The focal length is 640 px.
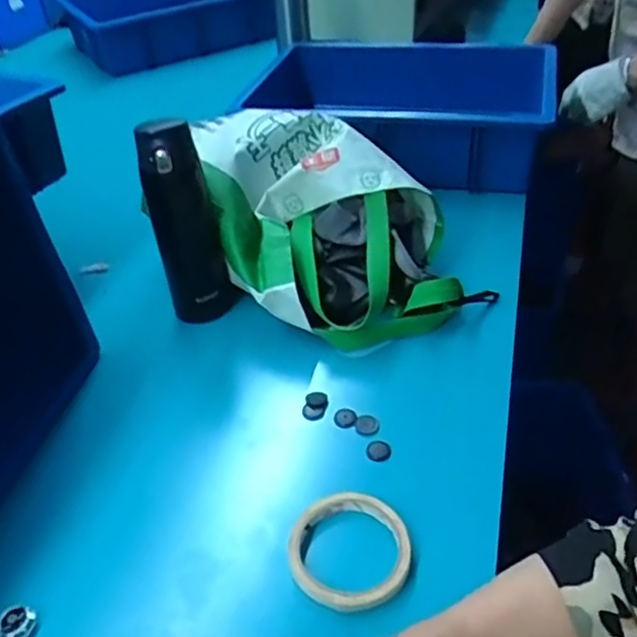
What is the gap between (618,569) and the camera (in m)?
0.402

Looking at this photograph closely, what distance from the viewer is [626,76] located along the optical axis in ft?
3.316

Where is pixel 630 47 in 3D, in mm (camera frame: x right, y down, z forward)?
(472, -411, 976)

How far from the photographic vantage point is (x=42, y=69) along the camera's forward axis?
4.446 ft

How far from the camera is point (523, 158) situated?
83.3cm

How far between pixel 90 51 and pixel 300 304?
0.974 metres

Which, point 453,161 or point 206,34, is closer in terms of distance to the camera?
point 453,161

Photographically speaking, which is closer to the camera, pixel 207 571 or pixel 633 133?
pixel 207 571

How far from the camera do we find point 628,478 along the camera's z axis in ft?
4.647

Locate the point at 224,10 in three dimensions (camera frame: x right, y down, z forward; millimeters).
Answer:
(-184, -605, 1267)

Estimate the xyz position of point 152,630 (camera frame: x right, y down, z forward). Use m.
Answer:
(-0.119, 0.223, 0.461)

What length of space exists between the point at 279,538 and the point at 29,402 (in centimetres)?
31.1

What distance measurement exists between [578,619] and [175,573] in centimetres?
28.4

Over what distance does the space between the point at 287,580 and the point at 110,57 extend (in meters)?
1.168

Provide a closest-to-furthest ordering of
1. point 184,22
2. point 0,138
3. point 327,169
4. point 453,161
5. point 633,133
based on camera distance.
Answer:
point 0,138, point 327,169, point 453,161, point 633,133, point 184,22

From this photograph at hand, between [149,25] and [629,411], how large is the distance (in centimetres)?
121.7

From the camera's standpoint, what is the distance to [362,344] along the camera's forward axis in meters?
0.666

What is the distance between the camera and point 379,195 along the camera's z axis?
67.6 cm

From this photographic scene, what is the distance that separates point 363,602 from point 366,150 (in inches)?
17.91

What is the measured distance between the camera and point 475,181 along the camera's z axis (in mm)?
905

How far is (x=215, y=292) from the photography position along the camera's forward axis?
702 millimetres

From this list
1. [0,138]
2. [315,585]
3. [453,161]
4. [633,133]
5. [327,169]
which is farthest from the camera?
[633,133]
